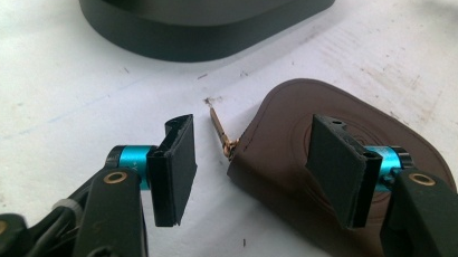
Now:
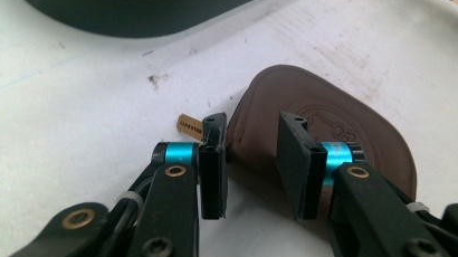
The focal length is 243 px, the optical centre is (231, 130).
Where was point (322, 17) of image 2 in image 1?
[366, 38]
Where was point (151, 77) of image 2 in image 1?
[206, 99]
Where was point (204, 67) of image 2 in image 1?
[256, 89]
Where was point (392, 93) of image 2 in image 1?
[449, 115]
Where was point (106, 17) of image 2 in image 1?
[167, 43]
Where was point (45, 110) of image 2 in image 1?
[113, 130]
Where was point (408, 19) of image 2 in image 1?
out of view
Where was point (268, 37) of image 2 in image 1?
[315, 59]
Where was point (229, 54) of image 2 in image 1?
[278, 76]
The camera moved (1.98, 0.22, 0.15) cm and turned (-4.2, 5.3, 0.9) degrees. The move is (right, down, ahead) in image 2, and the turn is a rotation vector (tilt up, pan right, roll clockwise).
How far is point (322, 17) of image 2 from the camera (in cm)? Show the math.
Same point in image 1: (366, 38)
Lens distortion: small
Without the rotation = (366, 38) rotated by (4.2, -5.3, -0.9) degrees = (340, 20)
Shift in x = 340 - 322 = 18 px
Pixels from centre = 340 - 231 = 109 px
Depth = (focal length × move right - pixels from centre × move ahead) / shift = (243 × 1.98 - 109 × 0.15) / 18 = (481.14 - 16.35) / 18 = 464.79 / 18 = 25.8 cm
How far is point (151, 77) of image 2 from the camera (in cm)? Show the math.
Same point in image 1: (206, 99)
Lens distortion: small
Without the rotation = (206, 99) rotated by (4.2, -5.3, -0.9) degrees = (182, 81)
Shift in x = 182 - 151 = 31 px
Pixels from centre = 182 - 231 = -49 px
Depth = (focal length × move right - pixels from centre × move ahead) / shift = (243 × 1.98 - (-49) × 0.15) / 31 = (481.14 - (-7.35)) / 31 = 488.49 / 31 = 15.8 cm
